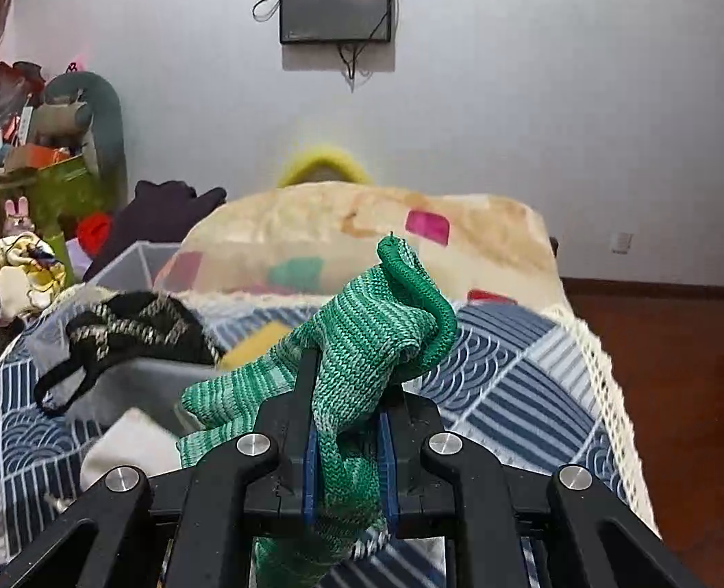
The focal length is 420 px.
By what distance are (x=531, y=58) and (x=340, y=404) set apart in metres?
1.579

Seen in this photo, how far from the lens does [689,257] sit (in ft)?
5.113

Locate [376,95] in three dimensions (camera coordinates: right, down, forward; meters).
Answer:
(0.057, -0.709, 1.409)

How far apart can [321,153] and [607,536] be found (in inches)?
62.32

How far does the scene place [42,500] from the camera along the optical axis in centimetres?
19.6

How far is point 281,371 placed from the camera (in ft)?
0.413

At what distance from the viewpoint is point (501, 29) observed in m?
1.228

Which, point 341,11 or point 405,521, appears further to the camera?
point 341,11

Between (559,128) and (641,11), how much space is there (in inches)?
24.87

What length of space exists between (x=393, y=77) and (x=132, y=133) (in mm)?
1126

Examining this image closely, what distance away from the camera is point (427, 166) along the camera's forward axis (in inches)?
59.87

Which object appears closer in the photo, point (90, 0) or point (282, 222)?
point (282, 222)

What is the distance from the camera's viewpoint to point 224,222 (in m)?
0.789

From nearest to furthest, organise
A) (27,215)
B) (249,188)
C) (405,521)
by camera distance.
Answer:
(405,521)
(27,215)
(249,188)

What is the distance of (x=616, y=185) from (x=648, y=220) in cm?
24.5

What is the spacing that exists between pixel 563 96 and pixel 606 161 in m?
0.316

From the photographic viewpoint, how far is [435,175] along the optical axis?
1534 millimetres

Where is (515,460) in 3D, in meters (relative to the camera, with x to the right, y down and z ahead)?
(0.088, 0.096, 0.218)

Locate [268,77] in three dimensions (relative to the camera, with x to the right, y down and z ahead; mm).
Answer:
(-345, -802, 1402)

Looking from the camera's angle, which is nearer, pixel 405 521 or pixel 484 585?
pixel 484 585

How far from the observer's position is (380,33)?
1.230m

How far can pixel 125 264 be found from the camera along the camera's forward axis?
0.328 meters

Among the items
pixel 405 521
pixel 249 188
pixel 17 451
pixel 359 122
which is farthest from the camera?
pixel 249 188
